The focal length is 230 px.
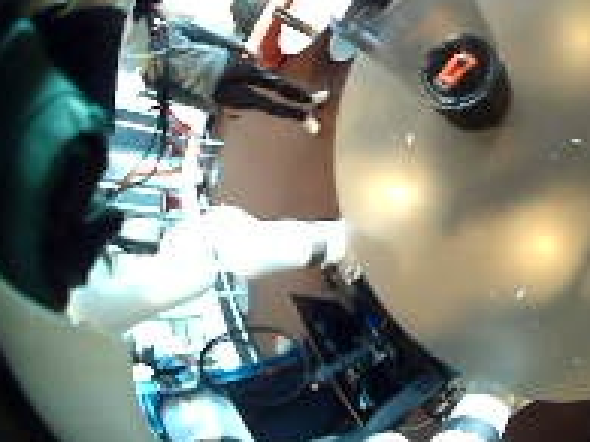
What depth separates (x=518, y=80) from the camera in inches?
6.64

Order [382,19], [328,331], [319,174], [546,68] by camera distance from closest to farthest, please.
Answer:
[382,19]
[546,68]
[328,331]
[319,174]

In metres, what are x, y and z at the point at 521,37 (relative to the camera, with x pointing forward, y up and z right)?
(0.144, 0.262, 0.319)

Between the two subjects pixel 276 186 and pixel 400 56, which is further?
pixel 276 186

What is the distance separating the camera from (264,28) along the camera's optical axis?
7.006 feet

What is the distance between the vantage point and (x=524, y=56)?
0.492ft

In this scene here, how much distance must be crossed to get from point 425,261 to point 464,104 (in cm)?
24.9

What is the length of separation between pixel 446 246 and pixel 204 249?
1.266 ft

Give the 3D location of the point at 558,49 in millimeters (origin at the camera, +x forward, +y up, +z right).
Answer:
(103, 220, 343)

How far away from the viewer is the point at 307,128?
1867 mm

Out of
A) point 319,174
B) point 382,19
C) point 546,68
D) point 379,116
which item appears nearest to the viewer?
point 382,19

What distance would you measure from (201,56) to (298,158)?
1.207m

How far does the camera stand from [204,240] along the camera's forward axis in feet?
1.295

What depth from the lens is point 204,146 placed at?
202.73 inches

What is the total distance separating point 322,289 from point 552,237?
1.759m

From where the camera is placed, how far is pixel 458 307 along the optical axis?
280mm

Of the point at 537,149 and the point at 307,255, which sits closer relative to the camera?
the point at 537,149

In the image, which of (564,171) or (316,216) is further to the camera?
(316,216)

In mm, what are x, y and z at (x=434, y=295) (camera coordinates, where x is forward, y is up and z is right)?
(315, -129, 209)

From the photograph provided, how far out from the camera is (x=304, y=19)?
4.302 feet

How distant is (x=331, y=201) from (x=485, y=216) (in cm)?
148.0

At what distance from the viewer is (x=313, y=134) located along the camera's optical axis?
1.914 meters

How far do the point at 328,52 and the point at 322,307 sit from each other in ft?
7.104
